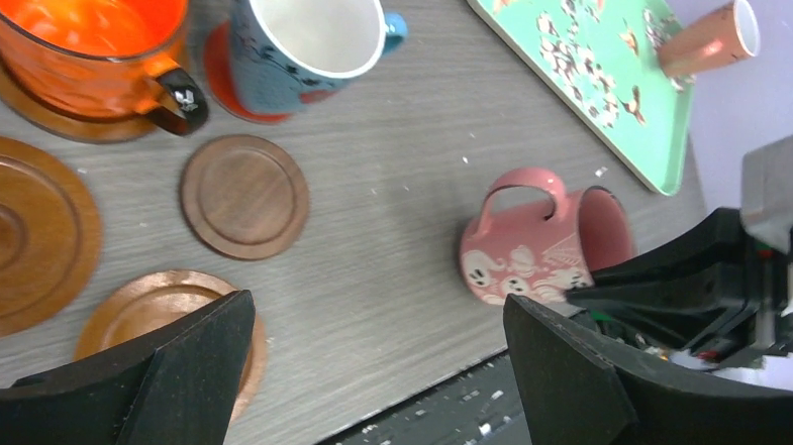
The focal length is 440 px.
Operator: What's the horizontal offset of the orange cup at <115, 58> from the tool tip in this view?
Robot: left by 12 cm
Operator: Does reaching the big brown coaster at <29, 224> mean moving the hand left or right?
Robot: left
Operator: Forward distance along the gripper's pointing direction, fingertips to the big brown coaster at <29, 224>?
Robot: 8 cm
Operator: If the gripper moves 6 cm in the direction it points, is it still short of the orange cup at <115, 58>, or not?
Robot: yep
